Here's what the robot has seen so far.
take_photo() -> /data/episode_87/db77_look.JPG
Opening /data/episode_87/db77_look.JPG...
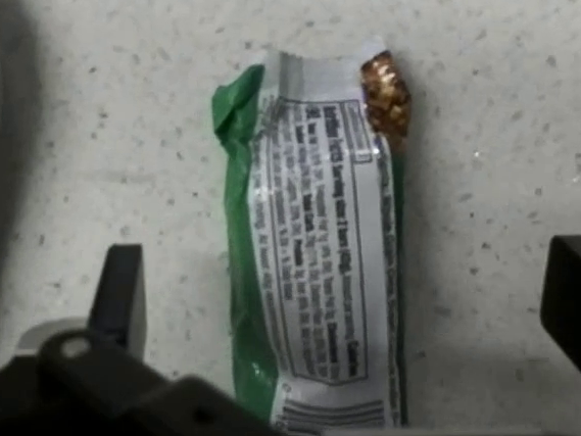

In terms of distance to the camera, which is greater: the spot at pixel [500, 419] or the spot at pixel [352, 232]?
The spot at pixel [500, 419]
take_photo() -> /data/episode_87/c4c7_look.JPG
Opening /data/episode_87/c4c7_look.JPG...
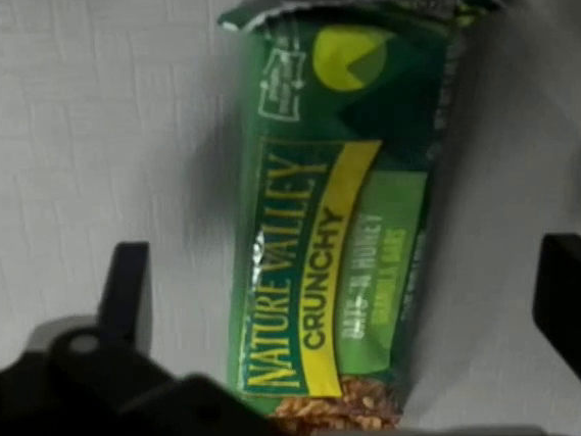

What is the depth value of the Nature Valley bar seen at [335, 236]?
16.2 cm
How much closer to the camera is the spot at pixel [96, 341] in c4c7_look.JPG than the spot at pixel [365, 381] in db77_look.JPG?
6.8 cm
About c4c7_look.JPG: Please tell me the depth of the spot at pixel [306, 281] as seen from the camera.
16.6 cm
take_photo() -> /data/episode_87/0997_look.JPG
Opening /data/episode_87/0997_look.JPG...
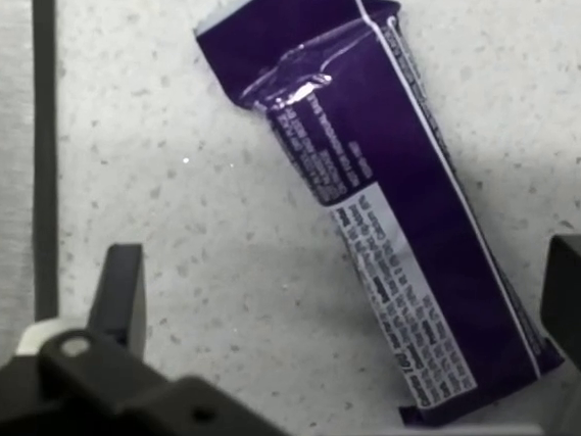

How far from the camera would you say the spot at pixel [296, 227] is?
21.8 cm
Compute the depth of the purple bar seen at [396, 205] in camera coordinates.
19.6 cm
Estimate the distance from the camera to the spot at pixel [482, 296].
20.9 cm
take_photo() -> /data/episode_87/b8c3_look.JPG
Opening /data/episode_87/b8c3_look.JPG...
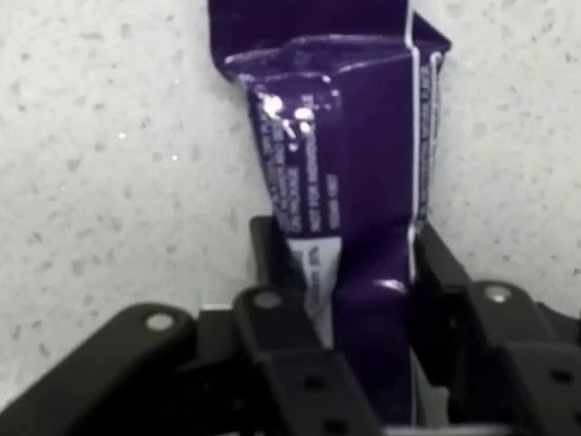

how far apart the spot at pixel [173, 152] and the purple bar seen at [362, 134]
4.8 cm
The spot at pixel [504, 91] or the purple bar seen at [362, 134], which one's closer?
The purple bar seen at [362, 134]
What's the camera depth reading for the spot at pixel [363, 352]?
15.6 cm
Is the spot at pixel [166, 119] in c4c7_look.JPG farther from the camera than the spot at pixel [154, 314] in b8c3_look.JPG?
Yes
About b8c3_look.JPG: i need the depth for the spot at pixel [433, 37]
14.9 cm
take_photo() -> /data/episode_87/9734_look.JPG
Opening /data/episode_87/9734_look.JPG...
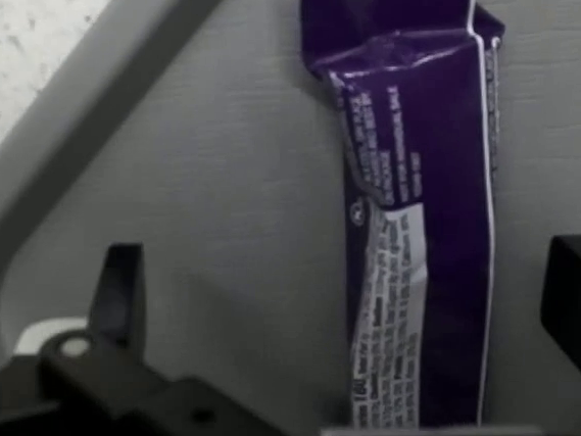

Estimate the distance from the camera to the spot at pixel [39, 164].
17.6 cm
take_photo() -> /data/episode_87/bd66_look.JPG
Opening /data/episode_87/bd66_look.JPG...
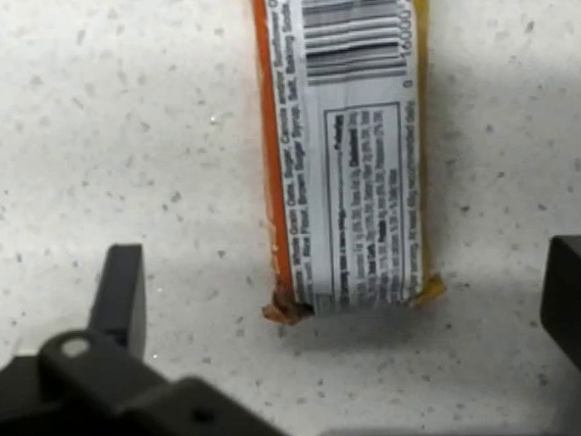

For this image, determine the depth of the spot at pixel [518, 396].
24.1 cm
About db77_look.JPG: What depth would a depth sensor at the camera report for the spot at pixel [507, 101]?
18.9 cm
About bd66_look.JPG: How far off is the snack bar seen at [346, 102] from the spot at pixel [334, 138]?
0.9 cm
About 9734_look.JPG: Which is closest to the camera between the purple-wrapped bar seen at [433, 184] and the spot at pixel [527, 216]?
The purple-wrapped bar seen at [433, 184]
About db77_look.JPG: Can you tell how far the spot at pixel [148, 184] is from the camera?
19.0 cm
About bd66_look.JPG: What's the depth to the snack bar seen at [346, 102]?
17.8 cm
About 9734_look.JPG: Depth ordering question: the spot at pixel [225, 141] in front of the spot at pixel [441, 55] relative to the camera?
No
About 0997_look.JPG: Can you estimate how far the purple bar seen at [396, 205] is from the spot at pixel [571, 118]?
5.7 cm
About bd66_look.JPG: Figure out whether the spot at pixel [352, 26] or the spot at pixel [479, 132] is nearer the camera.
The spot at pixel [352, 26]
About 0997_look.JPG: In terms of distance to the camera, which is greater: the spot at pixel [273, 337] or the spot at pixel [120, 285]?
The spot at pixel [273, 337]
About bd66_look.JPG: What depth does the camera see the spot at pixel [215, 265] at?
22.0 cm
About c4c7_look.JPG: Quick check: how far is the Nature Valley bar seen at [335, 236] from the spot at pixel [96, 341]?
6.6 cm
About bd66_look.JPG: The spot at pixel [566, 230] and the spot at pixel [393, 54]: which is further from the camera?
The spot at pixel [566, 230]
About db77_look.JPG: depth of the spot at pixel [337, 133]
17.4 cm
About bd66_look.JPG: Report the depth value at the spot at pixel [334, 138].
18.1 cm
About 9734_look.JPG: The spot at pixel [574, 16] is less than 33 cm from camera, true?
Yes
